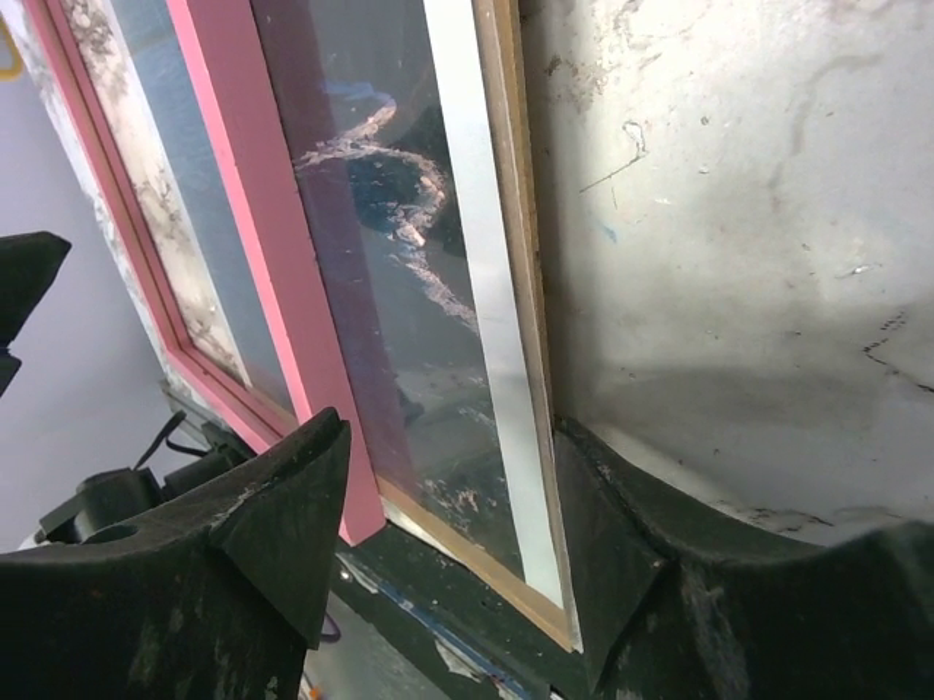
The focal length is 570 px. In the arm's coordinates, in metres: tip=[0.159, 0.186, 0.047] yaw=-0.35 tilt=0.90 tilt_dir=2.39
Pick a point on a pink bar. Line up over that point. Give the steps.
Pink bar: pixel (219, 37)
Spot straight below the gripper: (518, 391)
Gap right in the image ≈ -0.123 m
Gap up in the image ≈ 0.087 m
Image right, in the arm's axes = (cos(yaw), sin(yaw)) = (cos(-0.35), sin(-0.35)) = (0.939, -0.343)
Image up, in the arm's axes = (-sin(yaw), cos(yaw)) = (0.343, 0.939)
Move = gap right × image right + gap up × image up = -0.123 × (0.939, -0.343) + 0.087 × (0.343, 0.939) = (-0.086, 0.124) m
Goal = tip + move = (0.159, 0.186) + (-0.086, 0.124) = (0.073, 0.310) m
Distance to move = √((-0.086)² + 0.124²) = 0.151 m
Lined up already (within 0.02 m)? 0.151 ≥ 0.02, so no
